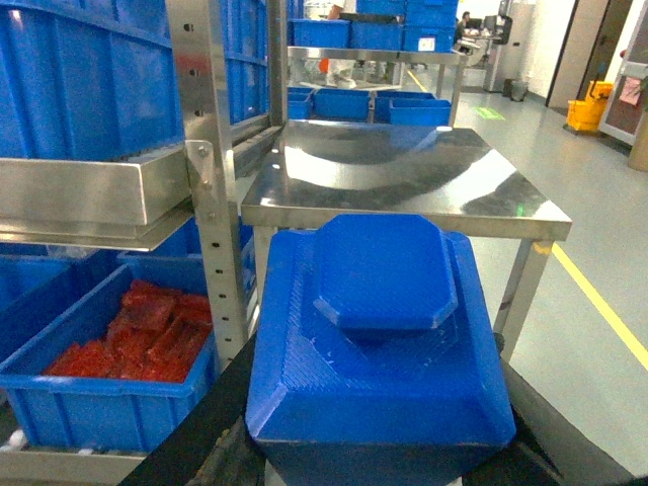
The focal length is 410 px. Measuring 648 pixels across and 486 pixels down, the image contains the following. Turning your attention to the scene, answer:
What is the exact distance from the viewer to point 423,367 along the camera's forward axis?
0.063m

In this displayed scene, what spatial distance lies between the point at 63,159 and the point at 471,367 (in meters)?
0.520

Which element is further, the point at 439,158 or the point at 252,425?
the point at 439,158

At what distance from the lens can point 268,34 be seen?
1044 mm

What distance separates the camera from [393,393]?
0.200 ft

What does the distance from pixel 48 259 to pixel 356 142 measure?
0.868 metres

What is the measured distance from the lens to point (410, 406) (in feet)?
0.201

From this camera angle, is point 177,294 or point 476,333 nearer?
point 476,333

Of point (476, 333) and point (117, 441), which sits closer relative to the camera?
point (476, 333)

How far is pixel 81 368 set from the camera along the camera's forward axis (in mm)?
800

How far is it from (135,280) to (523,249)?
95.6 centimetres

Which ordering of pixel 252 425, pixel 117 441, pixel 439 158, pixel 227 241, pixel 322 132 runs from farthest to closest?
1. pixel 322 132
2. pixel 439 158
3. pixel 117 441
4. pixel 227 241
5. pixel 252 425

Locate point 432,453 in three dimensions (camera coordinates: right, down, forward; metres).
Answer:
(0.016, 0.032, 0.066)

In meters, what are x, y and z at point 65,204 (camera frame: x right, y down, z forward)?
(-0.293, -0.055, 0.447)

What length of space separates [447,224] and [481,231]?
0.057m

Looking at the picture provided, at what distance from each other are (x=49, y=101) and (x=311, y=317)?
0.491 metres

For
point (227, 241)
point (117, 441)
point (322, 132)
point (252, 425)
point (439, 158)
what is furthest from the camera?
point (322, 132)

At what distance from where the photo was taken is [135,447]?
74.8 cm

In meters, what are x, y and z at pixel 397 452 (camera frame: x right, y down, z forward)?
(0.010, 0.032, 0.066)

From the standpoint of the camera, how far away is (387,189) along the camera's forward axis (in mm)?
766

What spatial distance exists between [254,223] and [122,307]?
0.597 metres

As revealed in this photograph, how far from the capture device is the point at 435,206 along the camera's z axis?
2.322ft

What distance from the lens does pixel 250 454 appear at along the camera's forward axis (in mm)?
65
